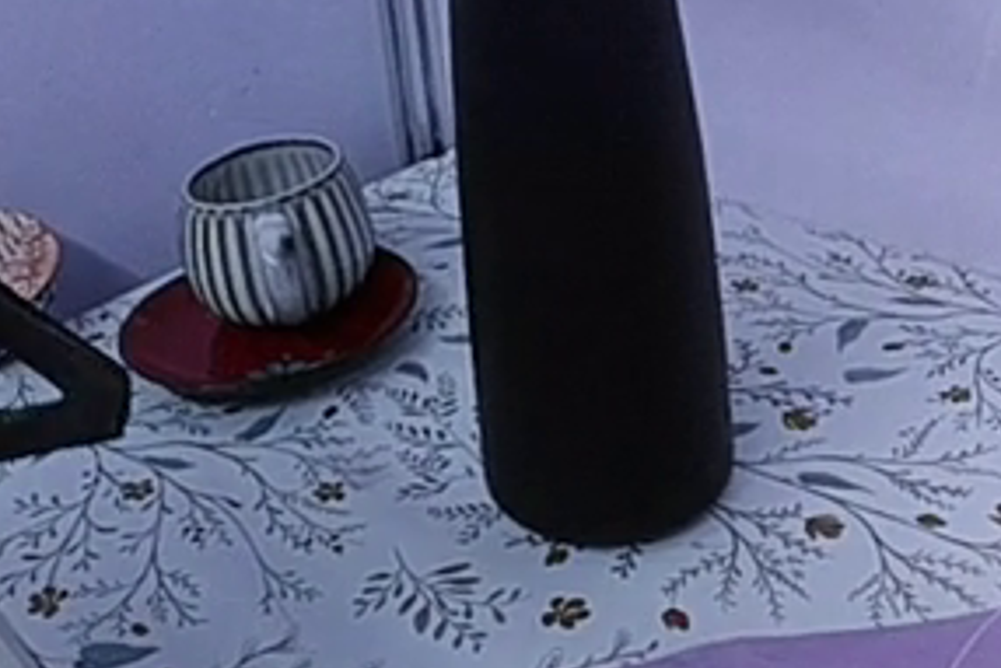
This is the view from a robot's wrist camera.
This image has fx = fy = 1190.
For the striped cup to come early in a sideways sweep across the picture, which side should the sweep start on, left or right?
left
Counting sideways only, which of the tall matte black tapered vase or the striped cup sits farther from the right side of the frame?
the striped cup
